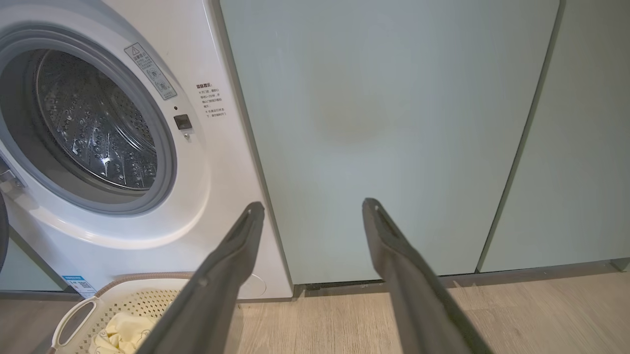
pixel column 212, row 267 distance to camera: 78 millimetres
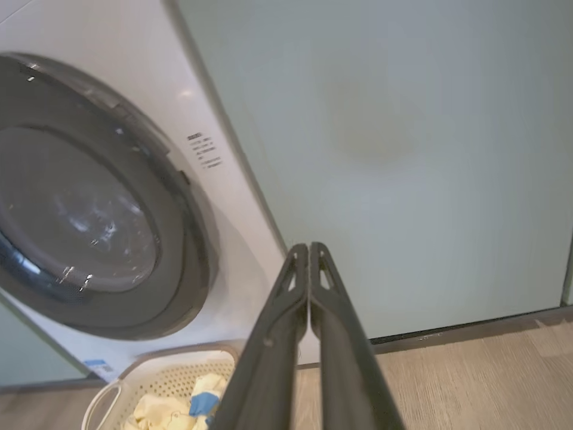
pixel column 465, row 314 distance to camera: 496 millimetres
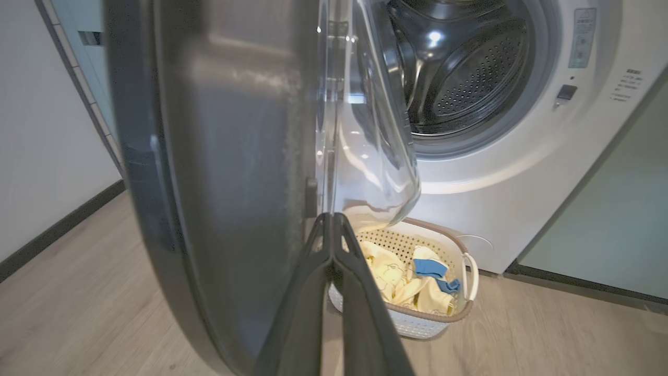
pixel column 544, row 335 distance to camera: 567 millimetres
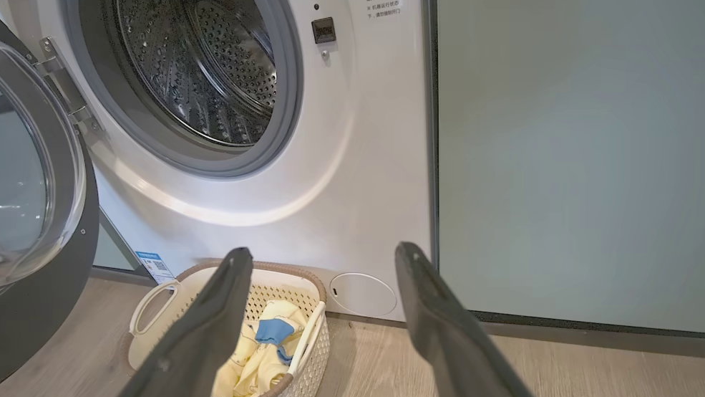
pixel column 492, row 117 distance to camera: 357 millimetres
